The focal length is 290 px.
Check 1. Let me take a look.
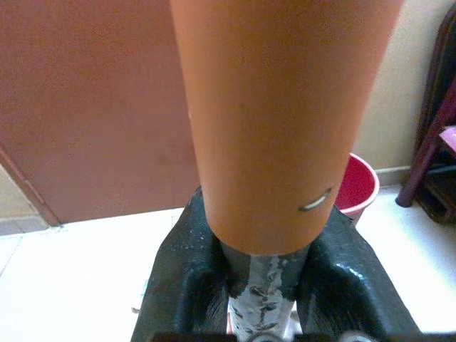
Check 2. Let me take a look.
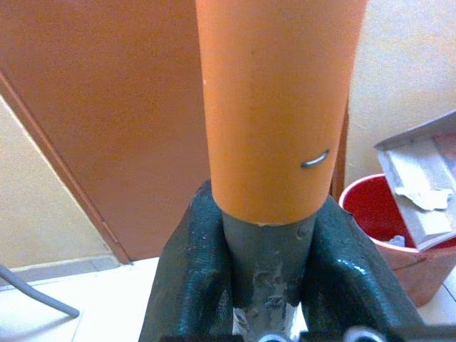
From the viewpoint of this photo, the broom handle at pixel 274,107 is 5 cm away.
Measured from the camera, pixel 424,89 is 71 cm away.
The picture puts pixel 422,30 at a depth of 62 cm.
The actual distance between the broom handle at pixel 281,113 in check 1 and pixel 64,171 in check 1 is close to 97 cm.
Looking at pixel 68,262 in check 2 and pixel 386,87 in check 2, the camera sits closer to pixel 386,87 in check 2.
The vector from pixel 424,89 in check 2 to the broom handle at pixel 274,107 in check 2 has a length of 83 cm.
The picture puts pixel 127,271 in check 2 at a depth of 101 cm.
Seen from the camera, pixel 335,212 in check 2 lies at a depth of 7 cm.
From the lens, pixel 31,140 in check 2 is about 76 cm away.
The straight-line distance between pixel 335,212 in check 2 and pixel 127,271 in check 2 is 107 cm.
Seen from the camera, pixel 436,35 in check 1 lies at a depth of 74 cm.
